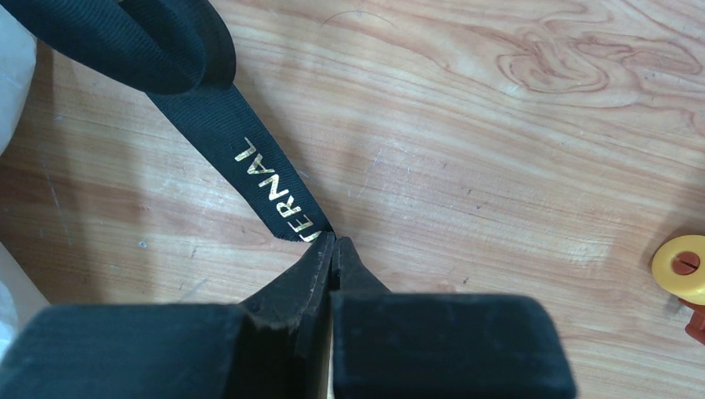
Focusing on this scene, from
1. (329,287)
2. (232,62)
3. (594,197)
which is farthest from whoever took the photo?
(594,197)

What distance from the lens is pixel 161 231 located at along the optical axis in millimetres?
147

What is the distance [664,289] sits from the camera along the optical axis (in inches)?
6.05

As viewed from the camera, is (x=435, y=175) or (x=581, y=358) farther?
(x=581, y=358)

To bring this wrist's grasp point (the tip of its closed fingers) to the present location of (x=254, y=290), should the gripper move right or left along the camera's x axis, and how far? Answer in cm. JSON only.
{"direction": "left", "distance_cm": 3.5}

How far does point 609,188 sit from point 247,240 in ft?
0.515

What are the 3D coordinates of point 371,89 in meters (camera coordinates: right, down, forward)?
(0.009, -0.041, 0.136)

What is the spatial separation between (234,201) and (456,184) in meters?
0.092

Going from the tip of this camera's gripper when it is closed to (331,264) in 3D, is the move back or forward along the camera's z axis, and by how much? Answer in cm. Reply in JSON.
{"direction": "back", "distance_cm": 4.4}

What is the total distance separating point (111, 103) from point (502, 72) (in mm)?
149

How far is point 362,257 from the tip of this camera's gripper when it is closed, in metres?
0.015

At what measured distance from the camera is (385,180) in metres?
0.146

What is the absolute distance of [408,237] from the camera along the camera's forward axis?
0.154m

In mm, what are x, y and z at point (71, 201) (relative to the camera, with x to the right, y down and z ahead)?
(-112, 2, 142)

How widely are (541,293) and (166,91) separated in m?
0.178

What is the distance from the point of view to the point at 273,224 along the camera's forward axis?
5.76 inches

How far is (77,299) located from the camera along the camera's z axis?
0.504 ft

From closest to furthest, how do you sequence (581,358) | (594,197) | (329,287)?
(329,287) → (594,197) → (581,358)

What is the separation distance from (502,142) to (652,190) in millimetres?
73

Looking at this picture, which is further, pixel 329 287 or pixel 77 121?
pixel 77 121

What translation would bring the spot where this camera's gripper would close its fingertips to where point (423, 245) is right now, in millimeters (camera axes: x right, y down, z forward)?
(38, 3, 6)

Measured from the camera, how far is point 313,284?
0.294 ft

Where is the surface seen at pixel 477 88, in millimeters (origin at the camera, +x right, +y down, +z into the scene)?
(50, -42, 138)

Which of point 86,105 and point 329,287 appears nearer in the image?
point 329,287

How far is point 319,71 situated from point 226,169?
0.171ft

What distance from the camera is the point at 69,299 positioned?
0.504ft

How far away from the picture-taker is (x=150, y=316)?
0.110 feet
